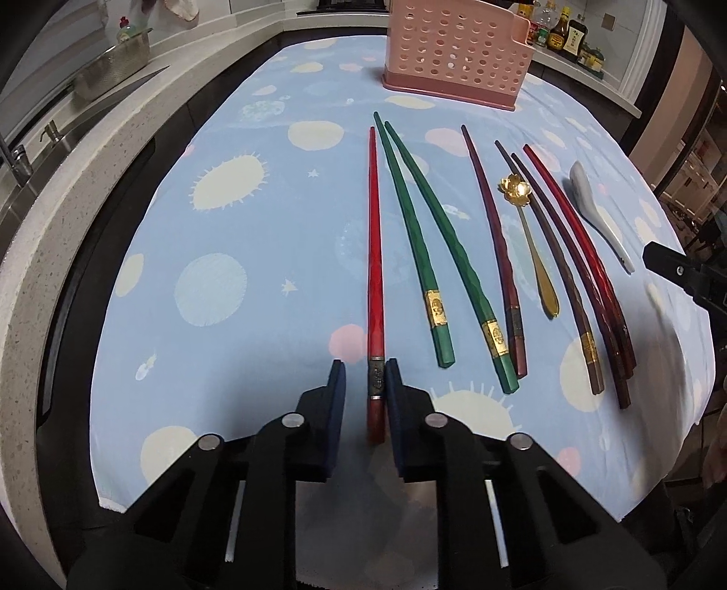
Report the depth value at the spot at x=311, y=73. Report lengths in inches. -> 11.4
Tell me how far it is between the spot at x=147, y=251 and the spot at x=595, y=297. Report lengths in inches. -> 12.7
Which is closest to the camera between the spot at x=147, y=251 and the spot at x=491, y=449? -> spot at x=491, y=449
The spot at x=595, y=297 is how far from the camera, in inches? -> 5.8
